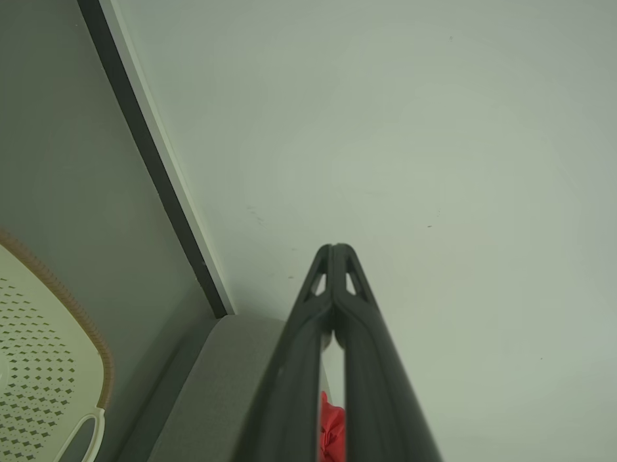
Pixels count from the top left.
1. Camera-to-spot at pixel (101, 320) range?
60.0 cm
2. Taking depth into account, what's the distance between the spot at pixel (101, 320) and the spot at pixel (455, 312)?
76.8 cm
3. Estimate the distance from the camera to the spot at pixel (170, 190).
70.7 cm
